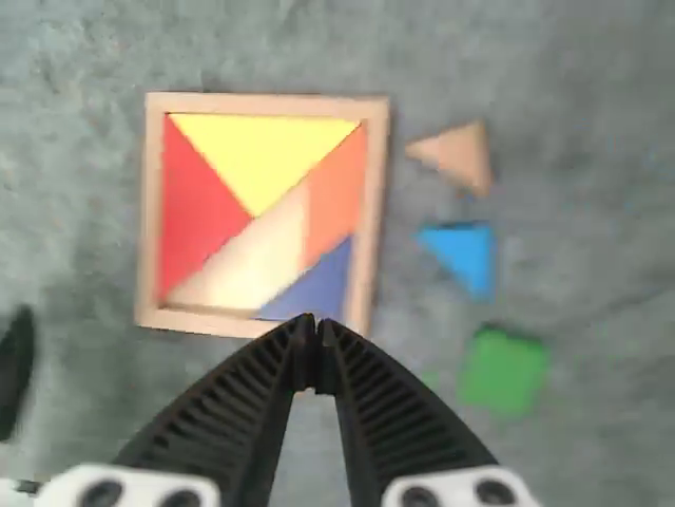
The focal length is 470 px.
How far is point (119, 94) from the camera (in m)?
0.249
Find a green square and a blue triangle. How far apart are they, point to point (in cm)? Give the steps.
Green square: at (504, 369), depth ≈ 23.4 cm
Blue triangle: at (317, 293), depth ≈ 24.0 cm
Gap in the image plane ≈ 9.9 cm
Depth gap = 24.0 - 23.4 = 0.6 cm
Straight-line distance = √(gap in the image plane² + depth gap²) = √(9.9² + 0.6²) = 9.9 cm
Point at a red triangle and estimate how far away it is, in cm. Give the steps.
Pixel: (203, 213)
Edge pixels: (161, 207), (244, 210)
Size in the image = √((244 - 161)² + (210 - 207)²) = 83 px
True size ≈ 4.3 cm
Distance from the camera = focal length × true size / size in the image = 470 × 4.3 / 83 = 24.3 cm
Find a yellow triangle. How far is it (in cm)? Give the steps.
Pixel: (261, 155)
Edge pixels: (261, 214), (264, 116)
Size in the image = √((264 - 261)² + (214 - 116)²) = 98 px
True size ≈ 4.7 cm
Distance from the camera = focal length × true size / size in the image = 470 × 4.7 / 98 = 22.5 cm
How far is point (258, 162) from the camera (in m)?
0.235
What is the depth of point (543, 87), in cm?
22.5
